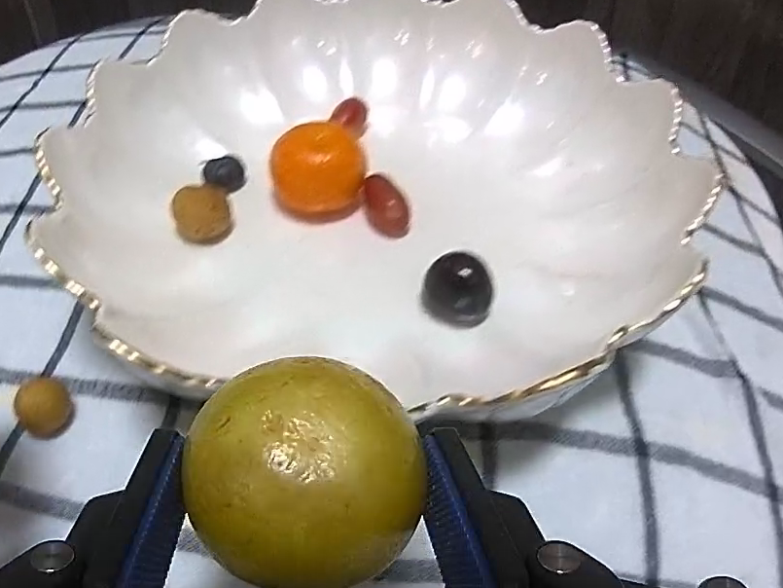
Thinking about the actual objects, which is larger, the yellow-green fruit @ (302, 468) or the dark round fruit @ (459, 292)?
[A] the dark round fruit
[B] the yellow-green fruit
[B]
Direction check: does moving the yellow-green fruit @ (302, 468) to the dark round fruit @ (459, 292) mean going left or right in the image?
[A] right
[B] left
[A]
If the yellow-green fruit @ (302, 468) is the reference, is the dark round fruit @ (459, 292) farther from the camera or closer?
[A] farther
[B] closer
[A]
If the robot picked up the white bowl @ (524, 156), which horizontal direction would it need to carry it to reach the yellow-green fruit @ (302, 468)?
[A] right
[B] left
[B]
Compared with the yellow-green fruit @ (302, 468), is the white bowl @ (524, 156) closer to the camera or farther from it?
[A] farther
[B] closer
[A]
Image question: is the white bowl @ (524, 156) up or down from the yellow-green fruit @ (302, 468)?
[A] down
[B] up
[B]
